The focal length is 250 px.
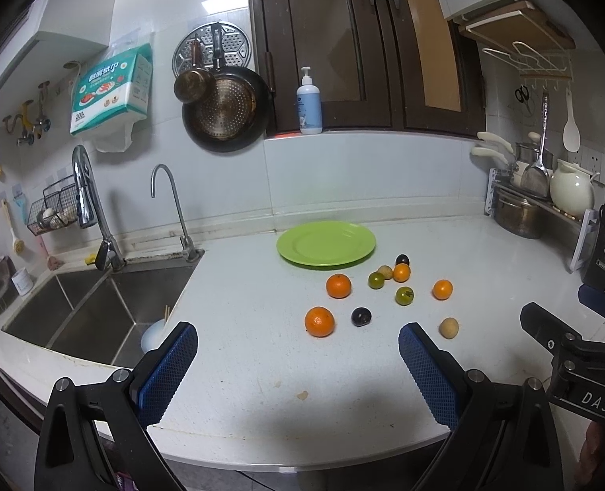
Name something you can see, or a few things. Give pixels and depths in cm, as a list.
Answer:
- desk (241, 366): 27.3 cm
- sink (98, 303): 49.1 cm

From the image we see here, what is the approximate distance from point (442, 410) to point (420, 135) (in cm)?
69.1

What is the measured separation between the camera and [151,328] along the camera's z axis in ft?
1.75

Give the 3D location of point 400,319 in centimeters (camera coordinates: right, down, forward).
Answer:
(14.3, 10.6, 32.6)

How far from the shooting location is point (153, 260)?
23.45 inches

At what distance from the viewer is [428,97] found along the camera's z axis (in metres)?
0.58

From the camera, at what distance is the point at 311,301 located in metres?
0.38

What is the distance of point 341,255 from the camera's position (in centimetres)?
49.7

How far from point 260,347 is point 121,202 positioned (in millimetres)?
637

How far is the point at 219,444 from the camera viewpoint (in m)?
0.18

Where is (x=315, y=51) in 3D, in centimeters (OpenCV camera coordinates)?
(4.0, -54.6, 52.6)

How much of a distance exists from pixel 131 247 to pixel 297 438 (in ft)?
2.40

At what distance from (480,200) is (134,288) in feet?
3.68

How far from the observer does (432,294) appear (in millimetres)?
361

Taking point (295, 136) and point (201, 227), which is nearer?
point (295, 136)

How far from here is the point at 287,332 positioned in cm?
32.6

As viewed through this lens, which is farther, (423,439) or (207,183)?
(207,183)

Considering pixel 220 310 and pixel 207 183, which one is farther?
pixel 207 183
